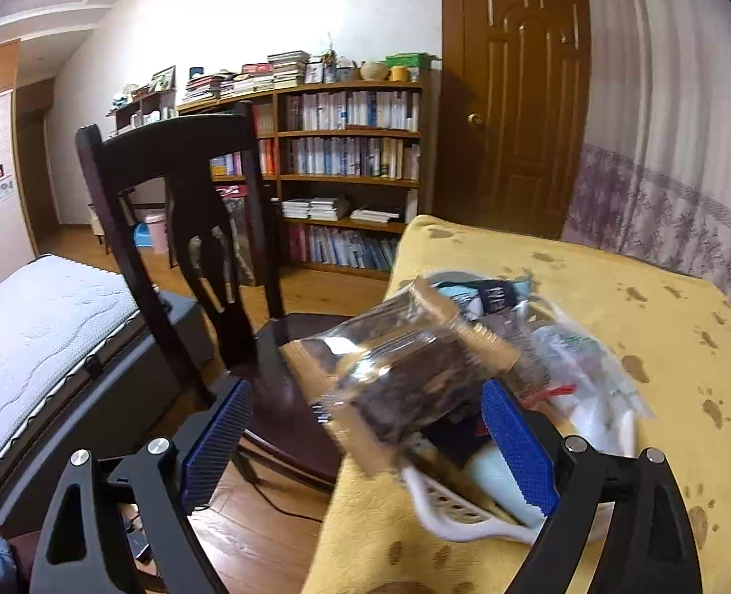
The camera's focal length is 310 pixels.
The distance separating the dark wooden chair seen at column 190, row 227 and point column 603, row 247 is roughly 1.606 meters.
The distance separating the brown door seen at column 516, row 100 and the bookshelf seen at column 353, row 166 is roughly 0.990 meters.
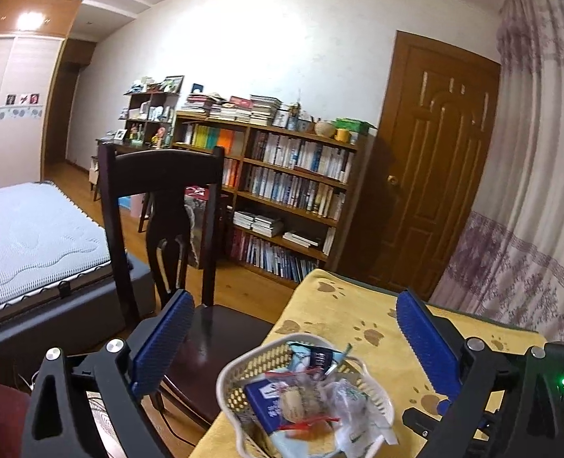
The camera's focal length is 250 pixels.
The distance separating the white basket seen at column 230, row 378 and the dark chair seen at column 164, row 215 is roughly 0.504 meters.
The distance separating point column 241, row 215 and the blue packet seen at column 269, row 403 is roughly 1.777 meters.
